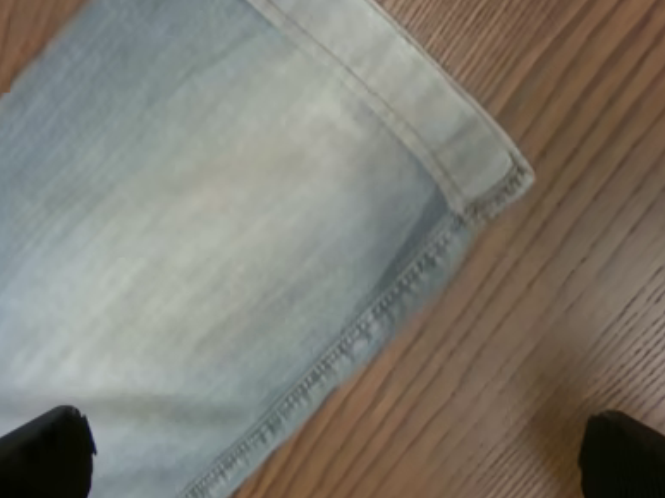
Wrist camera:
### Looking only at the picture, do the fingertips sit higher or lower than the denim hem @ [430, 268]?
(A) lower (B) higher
(A) lower

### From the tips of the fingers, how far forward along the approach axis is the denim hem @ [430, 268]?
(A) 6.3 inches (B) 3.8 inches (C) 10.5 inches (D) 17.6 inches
(A) 6.3 inches

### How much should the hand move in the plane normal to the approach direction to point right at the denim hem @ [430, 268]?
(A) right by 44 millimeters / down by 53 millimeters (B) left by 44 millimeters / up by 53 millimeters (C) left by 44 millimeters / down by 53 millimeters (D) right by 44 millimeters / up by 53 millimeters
(A) right by 44 millimeters / down by 53 millimeters

